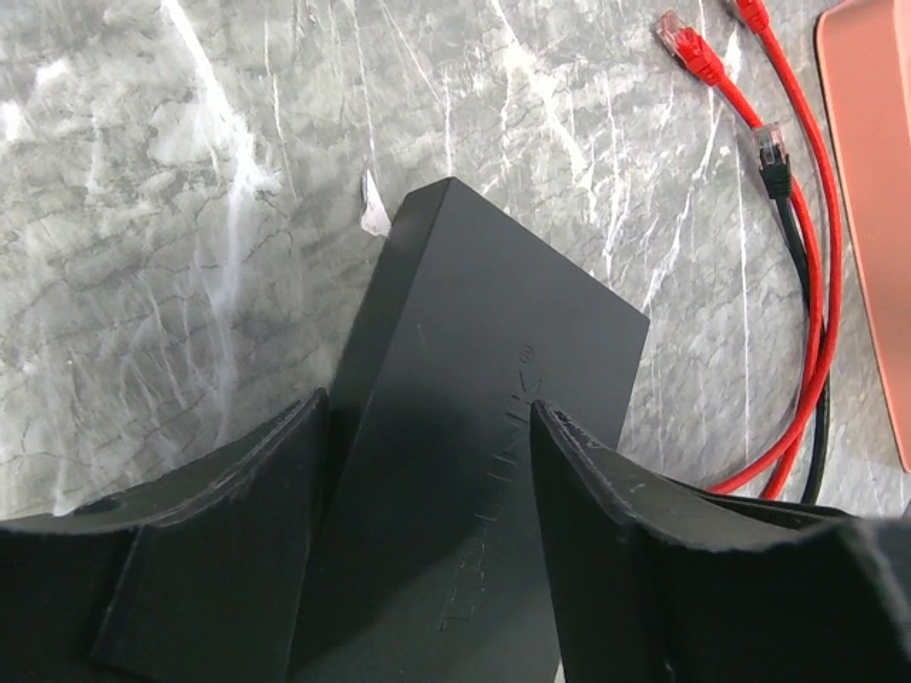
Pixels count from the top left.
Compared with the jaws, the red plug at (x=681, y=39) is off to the right.
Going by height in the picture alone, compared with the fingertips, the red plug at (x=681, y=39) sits higher.
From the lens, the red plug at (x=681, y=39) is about 10 inches away.
